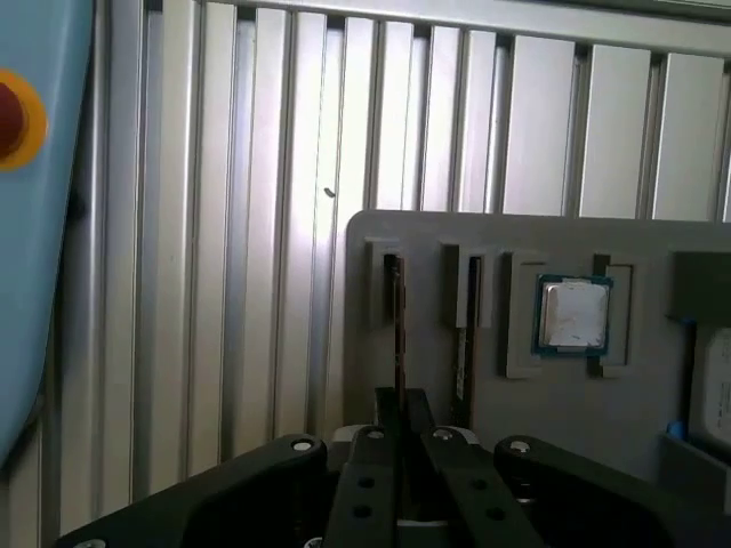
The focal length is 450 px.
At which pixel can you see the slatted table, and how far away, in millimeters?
(229,287), 207 millimeters

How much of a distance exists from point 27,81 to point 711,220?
30.9 cm

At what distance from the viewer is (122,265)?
0.201 m

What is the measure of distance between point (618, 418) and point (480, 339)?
84 mm

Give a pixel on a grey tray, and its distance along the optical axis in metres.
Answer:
(547, 244), 0.211 metres

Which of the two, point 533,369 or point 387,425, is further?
point 533,369

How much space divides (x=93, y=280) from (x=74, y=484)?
95 mm

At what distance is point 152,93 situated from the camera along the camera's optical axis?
19.7 centimetres

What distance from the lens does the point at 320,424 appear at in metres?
0.215

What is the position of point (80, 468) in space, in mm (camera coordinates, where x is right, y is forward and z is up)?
(-132, 206, -87)

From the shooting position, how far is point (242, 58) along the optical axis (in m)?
0.201

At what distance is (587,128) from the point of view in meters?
0.218

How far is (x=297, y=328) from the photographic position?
0.691 ft

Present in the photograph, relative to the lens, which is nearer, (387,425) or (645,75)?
(387,425)

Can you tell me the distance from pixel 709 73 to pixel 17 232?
0.317 meters

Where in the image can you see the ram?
[398,325]

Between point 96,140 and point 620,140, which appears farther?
point 620,140

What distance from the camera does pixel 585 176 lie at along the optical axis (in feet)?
0.720

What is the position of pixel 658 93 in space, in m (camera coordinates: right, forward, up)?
(0.145, 0.222, 0.093)

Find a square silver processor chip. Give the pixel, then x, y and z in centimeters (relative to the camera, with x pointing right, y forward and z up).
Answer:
(572,316), at (9.4, 20.4, -1.7)

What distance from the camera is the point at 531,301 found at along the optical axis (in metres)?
0.204
